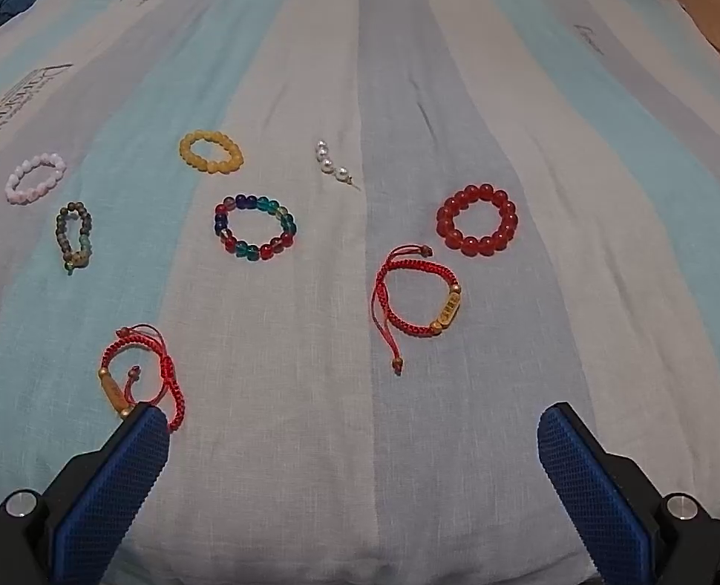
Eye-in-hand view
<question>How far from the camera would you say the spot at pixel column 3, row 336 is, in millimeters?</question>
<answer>261</answer>
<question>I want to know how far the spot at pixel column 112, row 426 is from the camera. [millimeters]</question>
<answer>237</answer>
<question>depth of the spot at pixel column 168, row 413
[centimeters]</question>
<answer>24.5</answer>
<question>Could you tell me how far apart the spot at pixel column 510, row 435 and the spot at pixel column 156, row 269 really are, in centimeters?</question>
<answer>26.2</answer>
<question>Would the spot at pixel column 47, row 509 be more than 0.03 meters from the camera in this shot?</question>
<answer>Yes</answer>
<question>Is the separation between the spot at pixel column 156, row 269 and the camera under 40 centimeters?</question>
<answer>Yes</answer>
